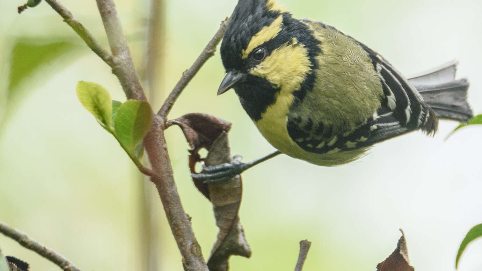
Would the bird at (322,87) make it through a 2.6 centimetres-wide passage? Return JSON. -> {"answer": false}
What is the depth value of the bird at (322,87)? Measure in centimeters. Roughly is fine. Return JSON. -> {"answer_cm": 32}
